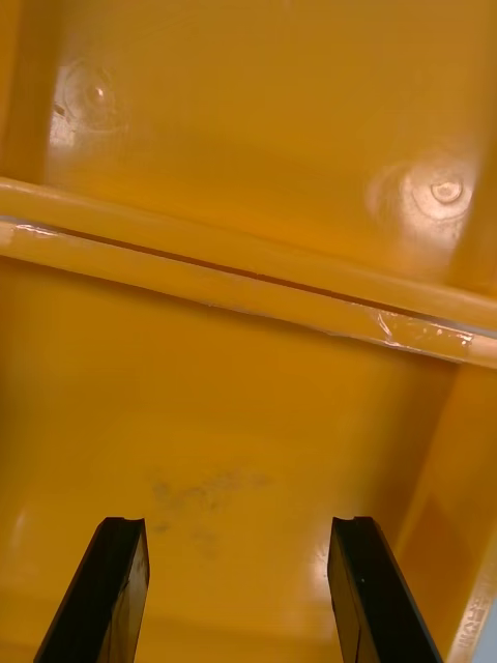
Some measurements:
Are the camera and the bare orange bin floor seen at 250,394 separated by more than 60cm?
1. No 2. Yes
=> 1
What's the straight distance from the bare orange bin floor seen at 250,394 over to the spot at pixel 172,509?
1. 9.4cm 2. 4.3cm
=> 1
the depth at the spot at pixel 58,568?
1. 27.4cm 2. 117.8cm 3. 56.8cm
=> 1
